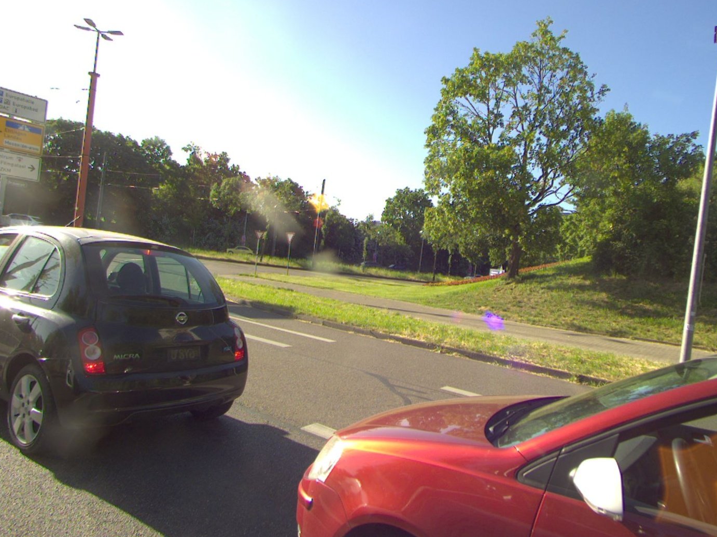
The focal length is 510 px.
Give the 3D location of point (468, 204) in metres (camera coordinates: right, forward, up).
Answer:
(4.66, 21.34, 2.58)

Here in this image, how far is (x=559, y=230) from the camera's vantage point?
19864 millimetres

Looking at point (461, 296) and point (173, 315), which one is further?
point (461, 296)

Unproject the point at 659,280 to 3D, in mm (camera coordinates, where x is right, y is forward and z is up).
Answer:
(11717, 19298, -457)

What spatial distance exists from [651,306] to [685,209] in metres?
4.64

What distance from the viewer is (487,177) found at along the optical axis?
62.9ft

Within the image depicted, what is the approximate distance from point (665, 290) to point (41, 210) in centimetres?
7110

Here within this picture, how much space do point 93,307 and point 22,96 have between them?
21971mm

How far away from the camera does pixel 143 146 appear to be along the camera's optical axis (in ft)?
244

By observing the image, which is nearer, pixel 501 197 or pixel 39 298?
pixel 39 298

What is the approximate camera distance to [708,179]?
892 centimetres

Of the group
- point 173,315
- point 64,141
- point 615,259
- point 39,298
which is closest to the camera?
point 173,315

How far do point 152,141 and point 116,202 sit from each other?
13.8 metres

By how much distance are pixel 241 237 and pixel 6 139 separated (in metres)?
56.4

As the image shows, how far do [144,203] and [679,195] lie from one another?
70.2m

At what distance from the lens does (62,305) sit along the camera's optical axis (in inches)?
141

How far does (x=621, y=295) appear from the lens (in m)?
18.7

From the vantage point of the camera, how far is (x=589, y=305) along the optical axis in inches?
730

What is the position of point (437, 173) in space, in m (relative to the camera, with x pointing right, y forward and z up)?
(3.38, 21.67, 3.91)

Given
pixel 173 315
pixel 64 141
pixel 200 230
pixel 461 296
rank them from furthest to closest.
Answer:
pixel 200 230 → pixel 64 141 → pixel 461 296 → pixel 173 315

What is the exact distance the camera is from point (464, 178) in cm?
1982

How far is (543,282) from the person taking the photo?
2250cm
